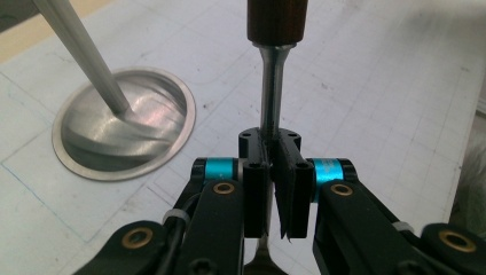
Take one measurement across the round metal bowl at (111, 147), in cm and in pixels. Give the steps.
True size ≈ 14.5 cm
Opposite edges: (56, 154), (192, 96)
Apparent size = √((192 − 56)² + (154 − 96)²) = 148 px
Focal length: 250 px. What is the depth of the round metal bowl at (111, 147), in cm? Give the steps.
Distance = focal length × true size / apparent size = 250 × 14.5 / 148 = 24.5 cm
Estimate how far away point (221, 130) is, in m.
0.262
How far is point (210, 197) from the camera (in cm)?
6.6
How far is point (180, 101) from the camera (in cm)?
27.5
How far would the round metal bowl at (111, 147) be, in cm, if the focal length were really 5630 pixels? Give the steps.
Distance = focal length × true size / apparent size = 5630 × 14.5 / 148 = 551.6 cm
